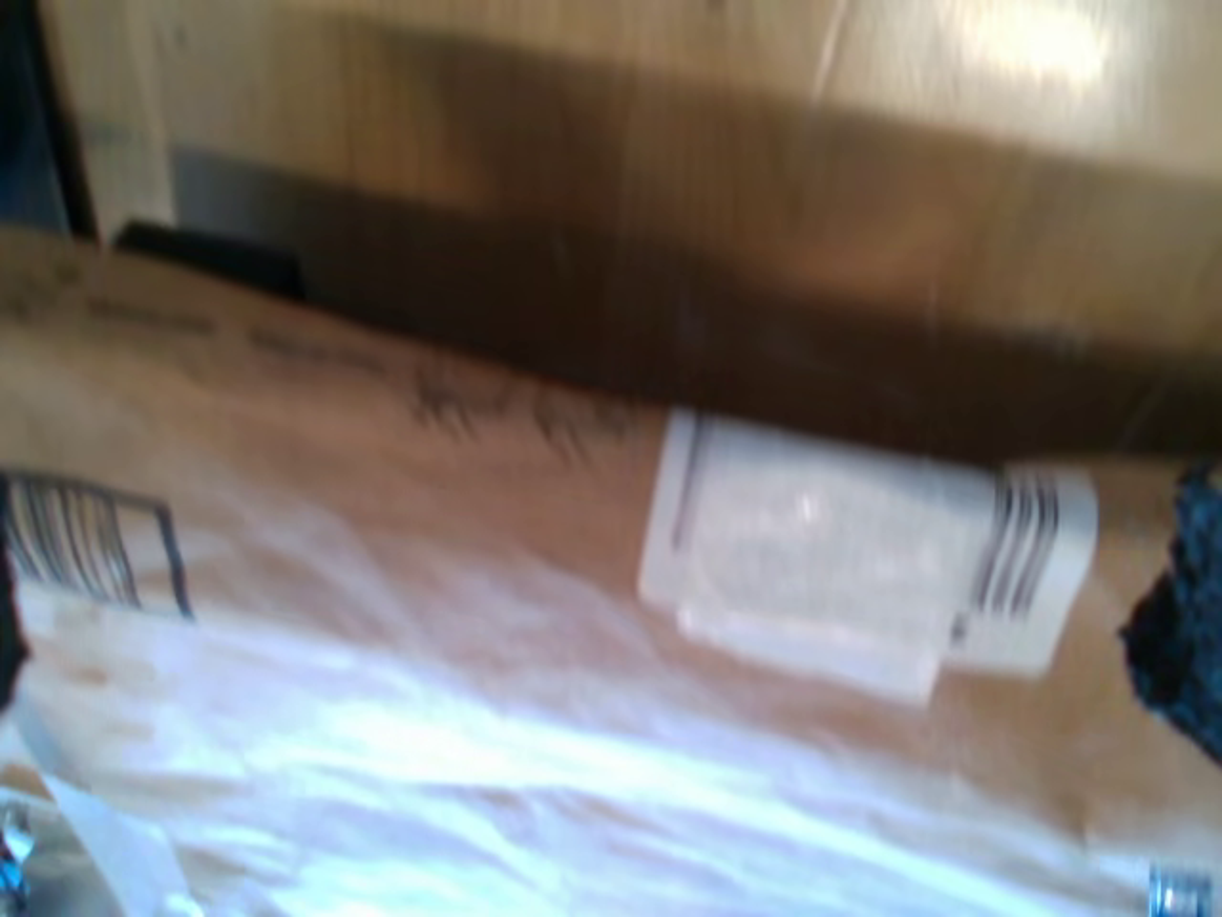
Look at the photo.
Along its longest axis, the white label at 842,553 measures 0.075 meters.
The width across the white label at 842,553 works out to 0.044 meters.
